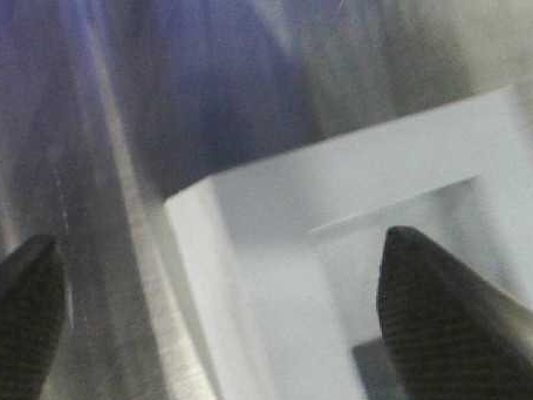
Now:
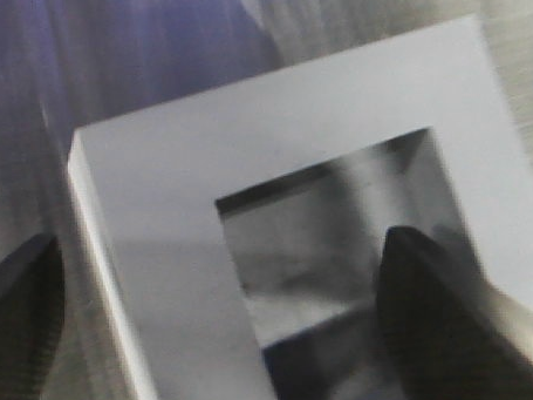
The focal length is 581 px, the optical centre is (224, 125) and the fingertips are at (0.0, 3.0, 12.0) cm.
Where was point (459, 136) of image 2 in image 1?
[500, 184]
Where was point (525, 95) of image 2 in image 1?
out of view
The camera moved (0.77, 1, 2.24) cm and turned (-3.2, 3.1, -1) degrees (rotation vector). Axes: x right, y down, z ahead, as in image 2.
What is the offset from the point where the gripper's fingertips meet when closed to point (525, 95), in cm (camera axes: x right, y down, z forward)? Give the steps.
In image 1: out of view, so can't triangulate
Depth ≈ 24.0 cm
Right of the camera = (x - centre x) × depth / focal length = (525 - 224) × 24.0 / 581 = 12.4 cm
Down from the camera = (y - centre y) × depth / focal length = (95 - 125) × 24.0 / 581 = -1.2 cm
Offset = (right, down, depth) - fingertips = (12.4, -1.2, 24.0) - (0.0, 3.0, 12.0) = (12.4, -4.2, 12.0) cm
Between the fingers? no
